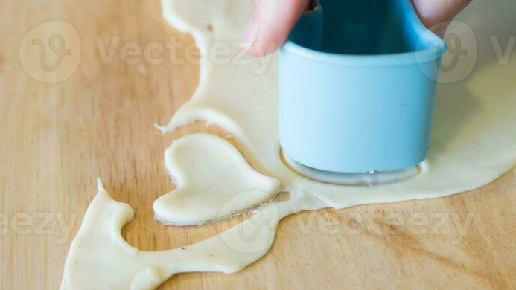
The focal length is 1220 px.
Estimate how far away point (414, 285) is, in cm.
40.2
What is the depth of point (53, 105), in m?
0.462
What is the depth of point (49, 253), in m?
0.410
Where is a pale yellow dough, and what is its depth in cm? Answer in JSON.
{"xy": [237, 97], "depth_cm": 45.9}
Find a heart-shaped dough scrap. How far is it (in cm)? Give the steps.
Location: (209, 181)
Opposite edges: (155, 200), (278, 180)
Size in pixels = sqrt((278 - 155)^2 + (200 - 180)^2) = 125 px
Real size: about 4.4 cm
Depth = focal length * real size / size in pixels = 1220 * 4.4 / 125 = 42.9 cm
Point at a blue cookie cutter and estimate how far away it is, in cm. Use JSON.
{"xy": [357, 83], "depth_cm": 39.4}
